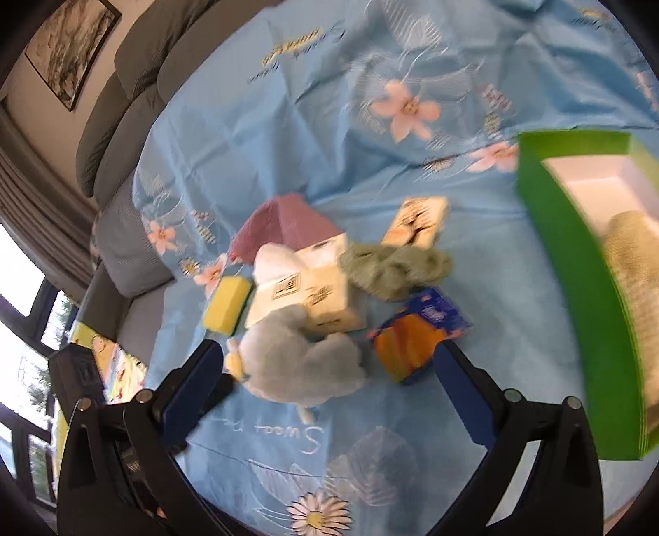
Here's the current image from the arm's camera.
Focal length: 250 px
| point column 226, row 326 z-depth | 33.8 cm. |
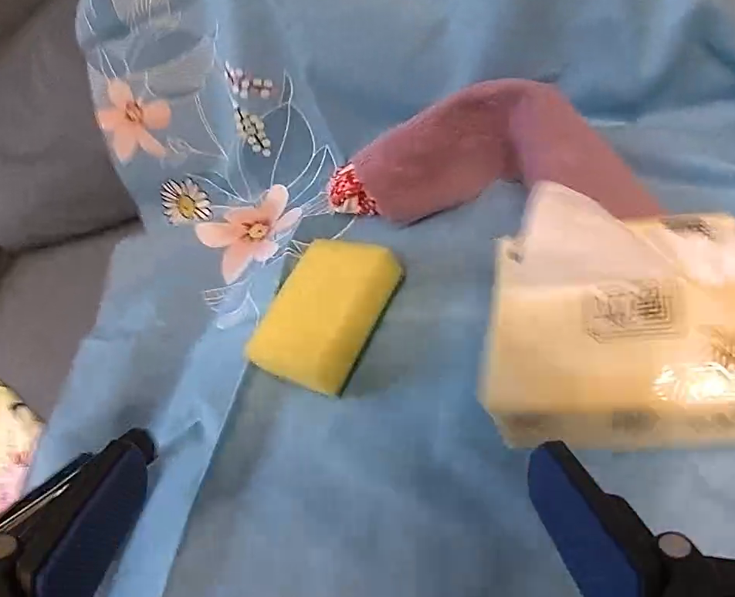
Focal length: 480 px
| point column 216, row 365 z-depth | 32.6 cm. |
